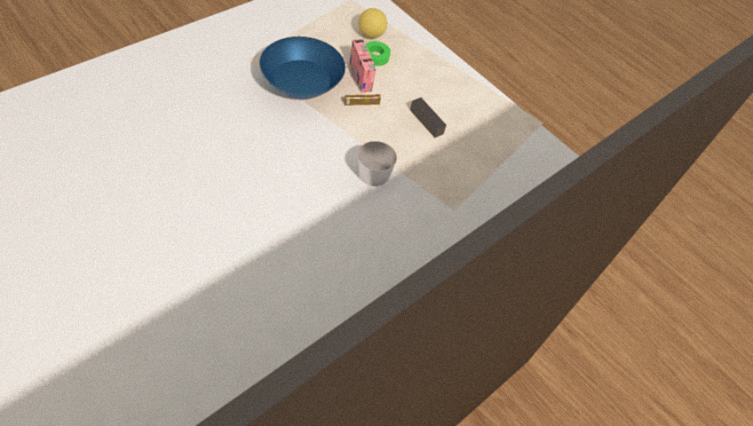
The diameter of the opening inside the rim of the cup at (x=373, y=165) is 7 cm.
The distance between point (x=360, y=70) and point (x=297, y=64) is 14 cm.
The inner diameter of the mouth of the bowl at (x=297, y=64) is 17 cm.
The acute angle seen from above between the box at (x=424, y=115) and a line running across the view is 56 deg.
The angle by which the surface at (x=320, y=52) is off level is 54 deg.
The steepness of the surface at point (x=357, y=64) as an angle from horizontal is 89 deg.
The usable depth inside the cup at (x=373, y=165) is 5 cm.
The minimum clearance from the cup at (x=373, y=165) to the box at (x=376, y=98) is 15 cm.
